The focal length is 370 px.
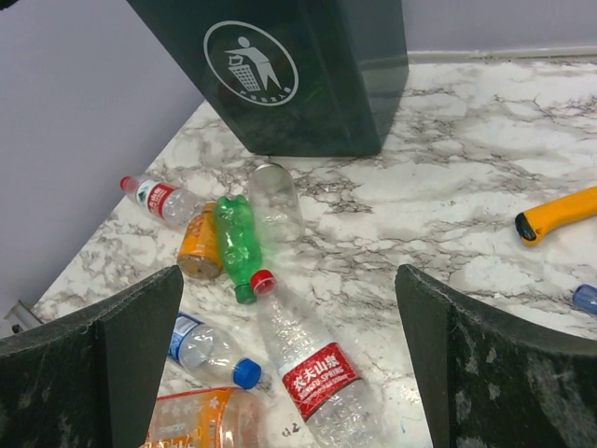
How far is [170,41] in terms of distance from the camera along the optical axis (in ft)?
1.585

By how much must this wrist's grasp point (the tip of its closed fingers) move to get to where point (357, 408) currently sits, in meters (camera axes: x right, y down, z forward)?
(0.060, 0.154, 0.198)

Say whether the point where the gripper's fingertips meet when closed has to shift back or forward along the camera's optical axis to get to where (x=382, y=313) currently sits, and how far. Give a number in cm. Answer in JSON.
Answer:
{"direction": "forward", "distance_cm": 27.5}

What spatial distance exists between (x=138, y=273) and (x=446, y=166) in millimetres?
523

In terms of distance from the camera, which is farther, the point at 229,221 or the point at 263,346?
the point at 229,221

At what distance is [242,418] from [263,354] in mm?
93

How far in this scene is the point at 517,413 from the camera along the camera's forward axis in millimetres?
66

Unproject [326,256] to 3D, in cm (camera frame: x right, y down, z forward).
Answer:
(3.5, 4.0, 49.8)

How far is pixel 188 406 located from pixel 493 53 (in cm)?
68.1

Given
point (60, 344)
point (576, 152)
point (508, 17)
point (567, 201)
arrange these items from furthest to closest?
1. point (508, 17)
2. point (576, 152)
3. point (567, 201)
4. point (60, 344)

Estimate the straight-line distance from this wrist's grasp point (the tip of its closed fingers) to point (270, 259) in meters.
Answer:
0.385

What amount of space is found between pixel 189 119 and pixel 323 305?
2.001ft

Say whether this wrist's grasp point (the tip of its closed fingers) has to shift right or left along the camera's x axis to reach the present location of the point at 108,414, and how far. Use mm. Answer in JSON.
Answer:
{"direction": "left", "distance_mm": 44}

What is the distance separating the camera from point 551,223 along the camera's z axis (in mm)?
387

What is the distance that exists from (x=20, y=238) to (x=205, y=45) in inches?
20.98

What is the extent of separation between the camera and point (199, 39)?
459 millimetres

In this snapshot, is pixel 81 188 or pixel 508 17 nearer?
pixel 508 17

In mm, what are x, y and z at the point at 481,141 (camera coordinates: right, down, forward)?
(252, -119, 506)

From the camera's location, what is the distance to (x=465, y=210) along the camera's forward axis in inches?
17.95

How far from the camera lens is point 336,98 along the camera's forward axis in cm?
47.5

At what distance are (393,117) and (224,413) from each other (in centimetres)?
48.1

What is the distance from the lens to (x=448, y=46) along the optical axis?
640 millimetres

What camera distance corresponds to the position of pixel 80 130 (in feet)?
2.385

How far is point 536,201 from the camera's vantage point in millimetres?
427

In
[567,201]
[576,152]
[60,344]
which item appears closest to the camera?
[60,344]

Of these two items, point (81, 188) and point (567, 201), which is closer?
point (567, 201)

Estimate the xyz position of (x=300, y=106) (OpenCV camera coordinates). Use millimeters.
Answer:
(-1, -166, 507)
